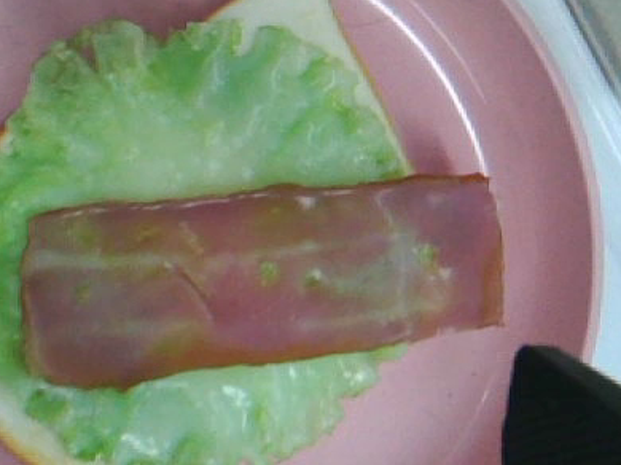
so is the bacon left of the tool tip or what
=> no
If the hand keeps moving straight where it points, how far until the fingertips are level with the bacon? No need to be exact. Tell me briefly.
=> The bacon: 7 centimeters.
